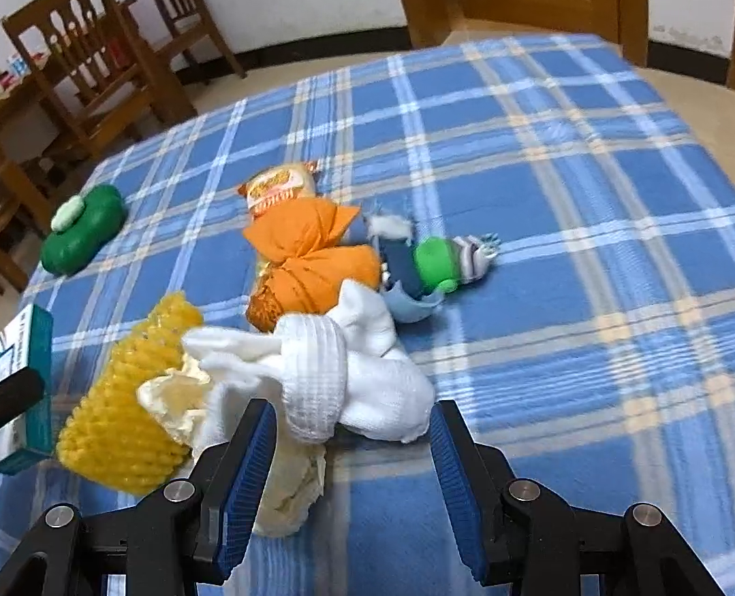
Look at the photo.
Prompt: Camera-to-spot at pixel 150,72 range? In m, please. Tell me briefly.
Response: It's roughly 1.167 m from the lens.

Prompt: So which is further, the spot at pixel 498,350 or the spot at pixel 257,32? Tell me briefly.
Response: The spot at pixel 257,32 is more distant.

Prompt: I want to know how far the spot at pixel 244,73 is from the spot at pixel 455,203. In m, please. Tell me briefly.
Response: My estimate is 2.199 m.

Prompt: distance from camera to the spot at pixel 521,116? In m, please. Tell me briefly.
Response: 0.236 m from the camera.

